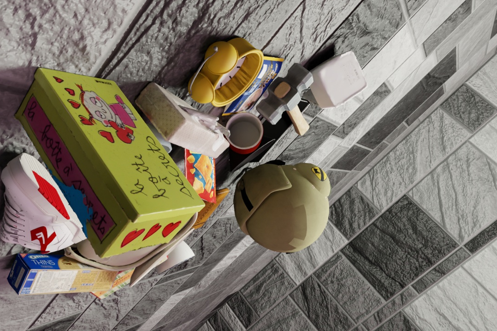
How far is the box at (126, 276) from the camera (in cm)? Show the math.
Opposite edges: (98, 298), (166, 256)
Physical size ≈ 19.8 cm
Size in pixels = √((166 − 98)² + (298 − 256)²) = 80 px
Focal length ≈ 420 px
Distance from the camera = focal length × physical size ÷ size in pixels = 420 × 19.8 ÷ 80 = 104.0 cm
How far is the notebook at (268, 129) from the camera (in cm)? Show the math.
Opposite edges: (234, 167), (304, 99)
Physical size ≈ 24.0 cm
Size in pixels = √((304 − 234)² + (167 − 99)²) = 98 px
Distance from the camera = focal length × physical size ÷ size in pixels = 420 × 24.0 ÷ 98 = 102.9 cm
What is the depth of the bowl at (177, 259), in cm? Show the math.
Opposite edges: (155, 270), (190, 247)
Physical size ≈ 11.5 cm
Size in pixels = √((190 − 155)² + (270 − 247)²) = 42 px
Distance from the camera = focal length × physical size ÷ size in pixels = 420 × 11.5 ÷ 42 = 115.0 cm
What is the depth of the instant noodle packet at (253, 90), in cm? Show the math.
Opposite edges: (276, 57), (233, 113)
Physical size ≈ 13.4 cm
Size in pixels = √((276 − 233)² + (113 − 57)²) = 71 px
Distance from the camera = focal length × physical size ÷ size in pixels = 420 × 13.4 ÷ 71 = 79.3 cm
